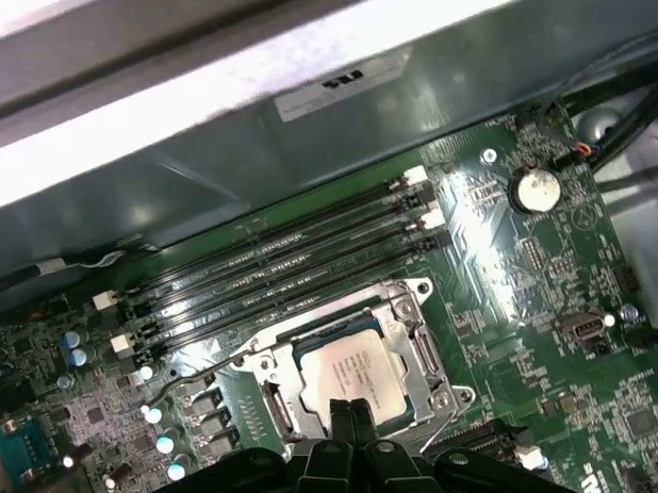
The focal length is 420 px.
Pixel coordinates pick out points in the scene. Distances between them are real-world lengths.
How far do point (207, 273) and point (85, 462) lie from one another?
0.360 ft

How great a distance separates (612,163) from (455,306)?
11.4 centimetres

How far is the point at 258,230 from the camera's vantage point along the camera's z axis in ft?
0.65

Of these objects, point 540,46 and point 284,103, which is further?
point 540,46

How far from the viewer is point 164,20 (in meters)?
0.05

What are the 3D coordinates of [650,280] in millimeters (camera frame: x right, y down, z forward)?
(165, 17, 215)

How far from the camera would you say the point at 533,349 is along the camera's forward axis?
0.20 m

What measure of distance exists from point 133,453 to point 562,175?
0.25 m

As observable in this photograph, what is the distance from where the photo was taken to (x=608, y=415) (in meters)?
0.20

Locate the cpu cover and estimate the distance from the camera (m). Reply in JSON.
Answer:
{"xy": [409, 343], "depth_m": 0.194}

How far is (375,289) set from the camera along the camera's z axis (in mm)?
199

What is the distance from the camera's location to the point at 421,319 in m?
0.20

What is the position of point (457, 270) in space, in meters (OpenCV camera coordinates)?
(0.061, 0.012, 0.201)

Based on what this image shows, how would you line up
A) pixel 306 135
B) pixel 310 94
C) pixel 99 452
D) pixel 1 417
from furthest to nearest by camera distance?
1. pixel 99 452
2. pixel 1 417
3. pixel 306 135
4. pixel 310 94

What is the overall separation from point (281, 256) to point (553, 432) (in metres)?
0.16

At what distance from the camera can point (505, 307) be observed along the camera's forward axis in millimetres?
201

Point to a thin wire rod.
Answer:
(213, 370)

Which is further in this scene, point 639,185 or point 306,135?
point 639,185

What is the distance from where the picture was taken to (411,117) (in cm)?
14.9
